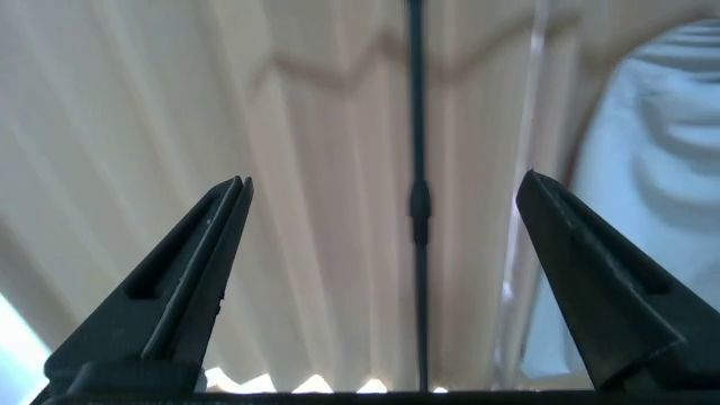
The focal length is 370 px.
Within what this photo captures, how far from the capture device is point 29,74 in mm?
694

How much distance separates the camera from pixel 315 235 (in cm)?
78.0

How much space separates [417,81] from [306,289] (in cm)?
65.4

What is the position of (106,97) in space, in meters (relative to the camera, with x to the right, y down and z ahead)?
(-0.479, -0.204, 0.713)

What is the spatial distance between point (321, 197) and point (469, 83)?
0.342 m

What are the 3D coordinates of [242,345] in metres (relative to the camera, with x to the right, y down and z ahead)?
(-0.343, 0.444, 1.137)

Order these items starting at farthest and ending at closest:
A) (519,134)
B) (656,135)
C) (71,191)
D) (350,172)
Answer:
(71,191), (350,172), (519,134), (656,135)

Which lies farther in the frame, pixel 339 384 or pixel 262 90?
pixel 339 384

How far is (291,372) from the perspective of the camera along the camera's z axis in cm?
119.7

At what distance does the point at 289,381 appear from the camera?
1.226 m

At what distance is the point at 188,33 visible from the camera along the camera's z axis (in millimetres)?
615

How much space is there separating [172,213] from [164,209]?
19 millimetres

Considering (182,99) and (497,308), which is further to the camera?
(497,308)

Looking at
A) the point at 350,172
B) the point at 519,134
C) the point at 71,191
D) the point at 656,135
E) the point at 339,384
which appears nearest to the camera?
the point at 656,135

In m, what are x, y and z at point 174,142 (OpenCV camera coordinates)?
(-0.349, -0.117, 0.721)

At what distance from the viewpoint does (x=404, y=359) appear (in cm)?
100.6

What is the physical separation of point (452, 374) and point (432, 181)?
64.9 cm

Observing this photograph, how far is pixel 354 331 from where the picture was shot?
99.6cm

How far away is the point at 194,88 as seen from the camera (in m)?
0.666

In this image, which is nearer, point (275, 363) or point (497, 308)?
point (497, 308)

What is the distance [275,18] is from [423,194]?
1.121ft

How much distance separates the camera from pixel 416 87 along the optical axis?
419 millimetres

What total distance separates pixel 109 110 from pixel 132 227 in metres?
0.312
